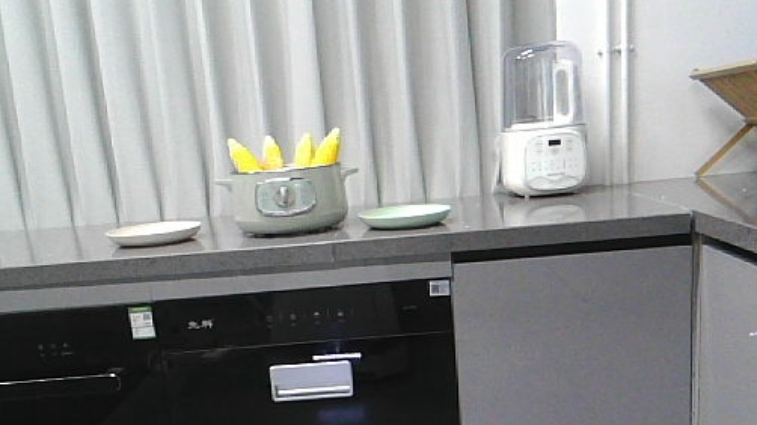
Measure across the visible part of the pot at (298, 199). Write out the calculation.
Actual size ≈ 24.3 cm
Edges: (233, 205), (344, 195)
Apparent size = sqrt((344 - 233)^2 + (205 - 195)^2) = 111 px
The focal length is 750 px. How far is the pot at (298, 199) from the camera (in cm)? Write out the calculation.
Depth = focal length * actual size / apparent size = 750 * 24.3 / 111 = 164.2 cm
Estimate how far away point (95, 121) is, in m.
2.022
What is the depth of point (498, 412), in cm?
151.3
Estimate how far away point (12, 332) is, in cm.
148.5
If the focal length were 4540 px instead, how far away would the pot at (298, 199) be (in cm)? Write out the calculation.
Depth = focal length * actual size / apparent size = 4540 * 24.3 / 111 = 993.9 cm
